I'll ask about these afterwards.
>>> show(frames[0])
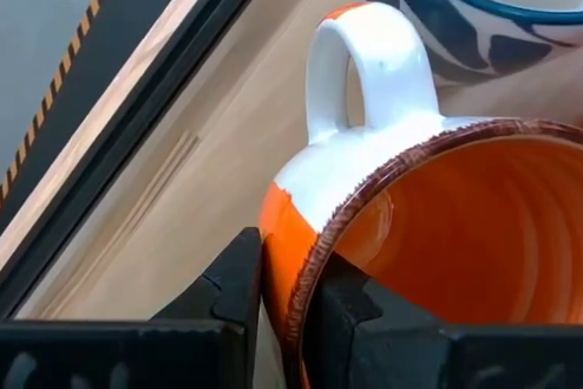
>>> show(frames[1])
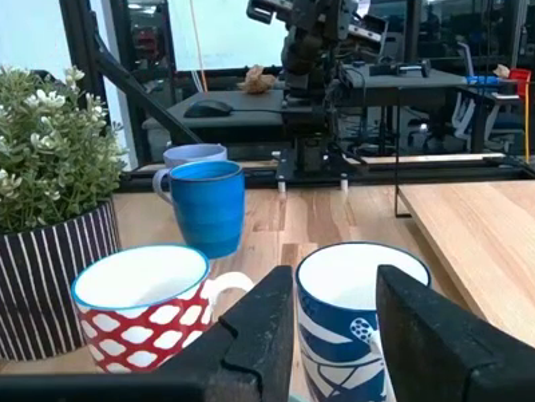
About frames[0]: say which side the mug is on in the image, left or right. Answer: Right.
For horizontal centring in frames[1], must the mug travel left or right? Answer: Right.
